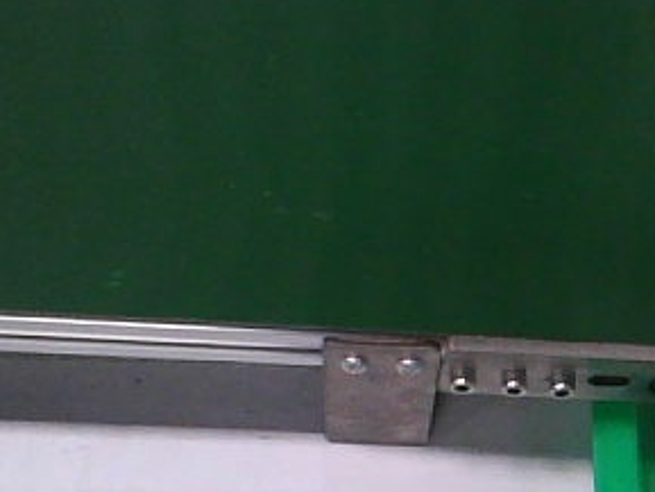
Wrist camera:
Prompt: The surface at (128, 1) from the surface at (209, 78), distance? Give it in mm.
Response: I'd say 40 mm.

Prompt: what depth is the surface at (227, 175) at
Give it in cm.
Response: Roughly 33.1 cm from the viewpoint.

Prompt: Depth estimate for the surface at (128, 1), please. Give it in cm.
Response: Estimated at 36.7 cm.

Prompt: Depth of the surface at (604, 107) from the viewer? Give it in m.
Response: Approximately 0.347 m.

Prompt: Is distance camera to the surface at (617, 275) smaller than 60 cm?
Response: yes

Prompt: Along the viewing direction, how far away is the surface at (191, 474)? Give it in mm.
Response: 355 mm.

